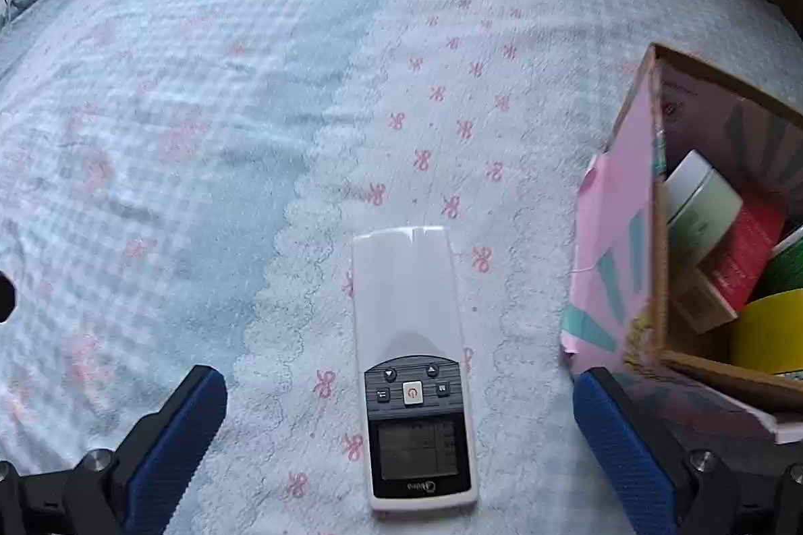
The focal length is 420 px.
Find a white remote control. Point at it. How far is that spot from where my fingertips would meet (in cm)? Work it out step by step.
Where the fingertips would meet: at (398, 369), depth ≈ 12.9 cm
White remote control: at (409, 340), depth ≈ 21.3 cm
Forward = object depth - fingertip depth = 21.3 - 12.9 = 8.4 cm
Right of the fingertips ≈ 0.6 cm
Down from the fingertips ≈ 0.8 cm
Distance = √(forward² + right² + down²) = √(8.4² + 0.6² + 0.8²) = 8.5 cm
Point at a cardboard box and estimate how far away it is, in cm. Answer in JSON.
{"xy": [683, 105], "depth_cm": 19.1}
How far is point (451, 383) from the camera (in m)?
0.20
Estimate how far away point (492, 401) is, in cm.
20.8
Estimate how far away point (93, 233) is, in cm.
26.8
